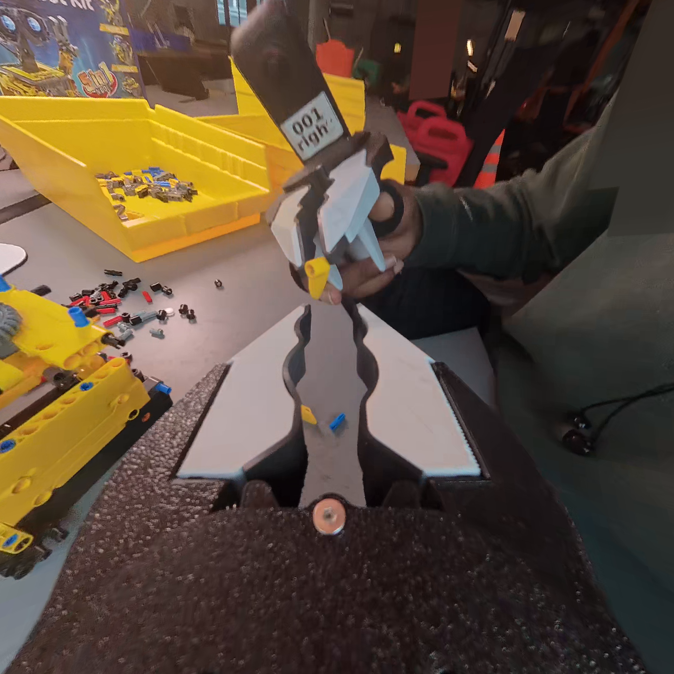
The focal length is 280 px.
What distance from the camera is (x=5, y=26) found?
1.233 ft

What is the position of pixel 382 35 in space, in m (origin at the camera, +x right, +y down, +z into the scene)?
(0.589, -3.877, 3.638)

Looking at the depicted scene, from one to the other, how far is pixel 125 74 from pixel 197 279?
1.608ft

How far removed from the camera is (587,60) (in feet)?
11.620

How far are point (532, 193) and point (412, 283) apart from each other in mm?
146

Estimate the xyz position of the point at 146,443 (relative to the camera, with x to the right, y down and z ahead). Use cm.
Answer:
(-4.6, 2.6, 6.9)

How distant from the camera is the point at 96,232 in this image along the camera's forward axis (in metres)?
0.344

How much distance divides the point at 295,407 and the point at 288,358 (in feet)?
0.075

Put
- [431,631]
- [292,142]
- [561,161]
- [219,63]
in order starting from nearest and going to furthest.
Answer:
[431,631] → [292,142] → [561,161] → [219,63]

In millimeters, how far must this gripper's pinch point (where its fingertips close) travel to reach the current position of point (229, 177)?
394

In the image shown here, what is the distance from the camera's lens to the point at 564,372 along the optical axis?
0.197 meters

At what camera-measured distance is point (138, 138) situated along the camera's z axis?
1.571ft

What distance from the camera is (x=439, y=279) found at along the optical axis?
359mm

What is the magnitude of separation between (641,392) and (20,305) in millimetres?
313

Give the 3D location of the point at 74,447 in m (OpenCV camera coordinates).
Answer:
(-0.128, 0.053, 0.137)

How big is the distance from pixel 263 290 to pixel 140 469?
27.8 centimetres

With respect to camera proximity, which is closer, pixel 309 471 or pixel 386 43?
pixel 309 471

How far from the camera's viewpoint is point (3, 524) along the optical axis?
4.71 inches

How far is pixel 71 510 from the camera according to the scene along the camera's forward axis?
15.8 centimetres

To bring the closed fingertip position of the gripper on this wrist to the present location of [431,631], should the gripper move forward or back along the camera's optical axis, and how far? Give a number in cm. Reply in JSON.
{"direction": "back", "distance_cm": 11.3}

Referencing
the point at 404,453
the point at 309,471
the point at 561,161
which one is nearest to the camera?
the point at 404,453

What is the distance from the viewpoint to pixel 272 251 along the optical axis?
388 mm

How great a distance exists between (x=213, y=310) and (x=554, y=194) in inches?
14.02

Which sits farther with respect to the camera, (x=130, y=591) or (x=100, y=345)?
(x=100, y=345)

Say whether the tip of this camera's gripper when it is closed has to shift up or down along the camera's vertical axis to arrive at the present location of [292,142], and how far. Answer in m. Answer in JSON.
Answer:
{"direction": "up", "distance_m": 0.137}

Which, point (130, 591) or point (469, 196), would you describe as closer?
point (130, 591)

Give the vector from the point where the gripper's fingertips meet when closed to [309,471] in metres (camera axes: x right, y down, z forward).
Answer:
(-0.019, 0.106, 0.040)
